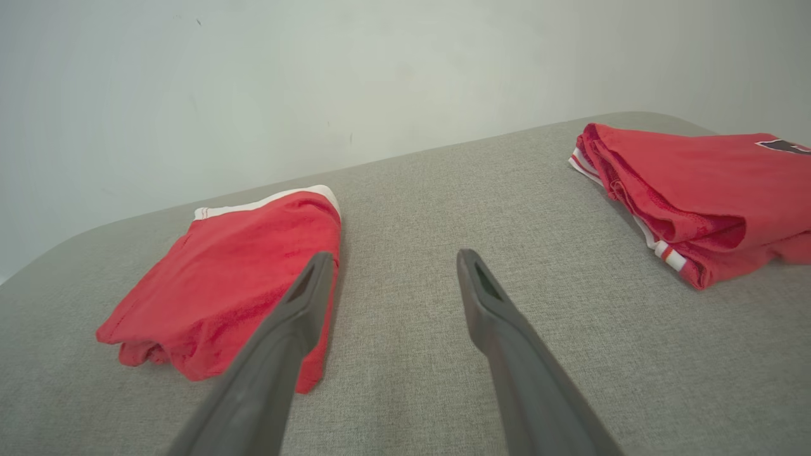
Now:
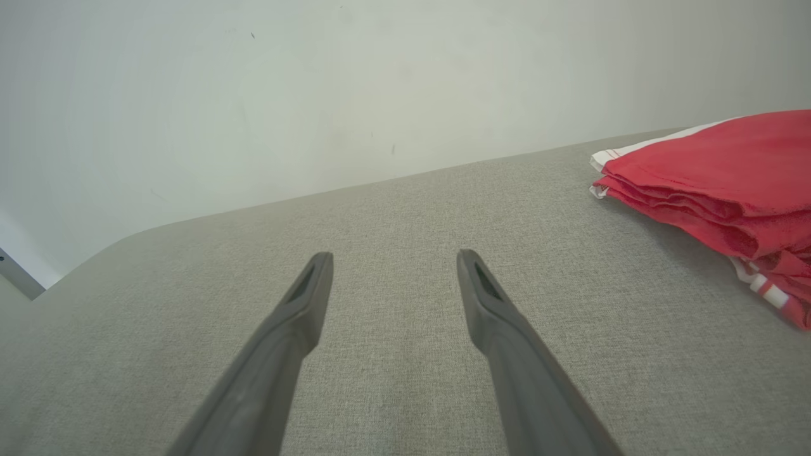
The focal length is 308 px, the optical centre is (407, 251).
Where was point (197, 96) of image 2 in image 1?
[142, 86]
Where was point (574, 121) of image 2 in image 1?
[524, 109]
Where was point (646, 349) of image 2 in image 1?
[560, 312]
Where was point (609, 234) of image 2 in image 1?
[538, 211]
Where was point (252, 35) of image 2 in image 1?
[197, 23]
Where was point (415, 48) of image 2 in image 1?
[367, 36]
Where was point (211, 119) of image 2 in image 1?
[159, 110]
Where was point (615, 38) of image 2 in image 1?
[558, 27]
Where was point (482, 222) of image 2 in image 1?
[426, 205]
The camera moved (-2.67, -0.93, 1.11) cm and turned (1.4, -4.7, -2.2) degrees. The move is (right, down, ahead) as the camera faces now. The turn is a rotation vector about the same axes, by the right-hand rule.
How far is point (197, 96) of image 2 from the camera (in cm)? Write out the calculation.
In image 1: (142, 86)
Lens distortion: too large to triangulate
Estimated depth ~ 59.5 cm
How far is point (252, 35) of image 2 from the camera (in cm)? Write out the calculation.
In image 1: (197, 23)
Lens distortion: too large to triangulate
Estimated depth ~ 52.8 cm
